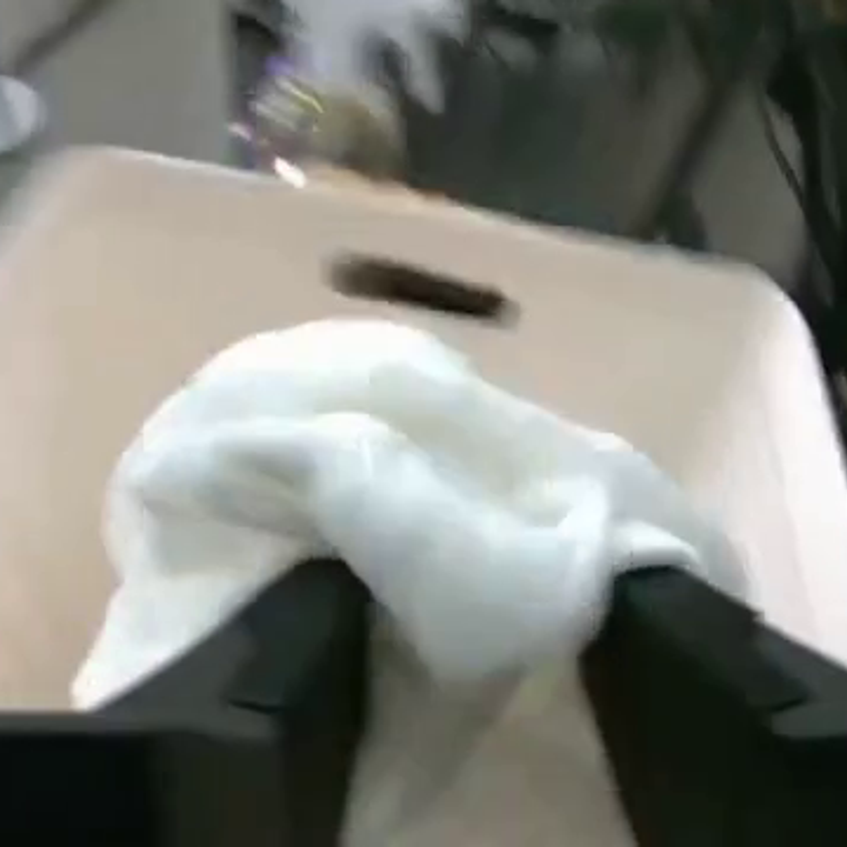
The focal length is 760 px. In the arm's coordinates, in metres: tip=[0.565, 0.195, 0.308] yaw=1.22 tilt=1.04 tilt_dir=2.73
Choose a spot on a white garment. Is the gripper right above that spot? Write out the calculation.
White garment: at (408, 481)
Going straight down, the gripper lands at: (483, 563)
Offset right in the picture ≈ -0.013 m
Offset up in the picture ≈ -0.003 m
Picture right, in the arm's axes = (cos(yaw), sin(yaw)) = (cos(1.22), sin(1.22)) = (0.344, 0.939)
Picture up, in the arm's axes = (-sin(yaw), cos(yaw)) = (-0.939, 0.344)
Move = offset right · picture right + offset up · picture up = -0.013 · (0.344, 0.939) + (-0.003) · (-0.939, 0.344) = (-0.002, -0.013) m
Goal = tip + move = (0.565, 0.195) + (-0.002, -0.013) = (0.563, 0.182) m
Length of the move = √((-0.002)² + (-0.013)²) = 0.013 m
Lined up (within 0.02 m)? 0.013 < 0.02, so yes
